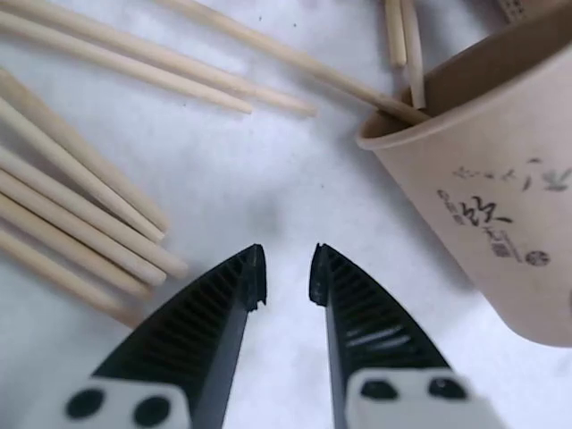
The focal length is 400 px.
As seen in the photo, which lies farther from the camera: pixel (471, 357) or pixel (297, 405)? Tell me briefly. Pixel (471, 357), by depth.
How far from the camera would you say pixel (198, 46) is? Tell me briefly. 15.1 cm from the camera.
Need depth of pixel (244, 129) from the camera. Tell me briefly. Approximately 15.5 cm.
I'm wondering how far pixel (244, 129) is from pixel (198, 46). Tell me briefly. Looks like 3.4 cm.
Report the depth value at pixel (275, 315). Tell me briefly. Maybe 15.1 cm.
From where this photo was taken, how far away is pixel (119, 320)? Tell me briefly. About 13.7 cm from the camera.
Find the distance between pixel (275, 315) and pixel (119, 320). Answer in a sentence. I'd say 5.4 cm.
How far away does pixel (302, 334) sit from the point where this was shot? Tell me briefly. About 15.3 cm.
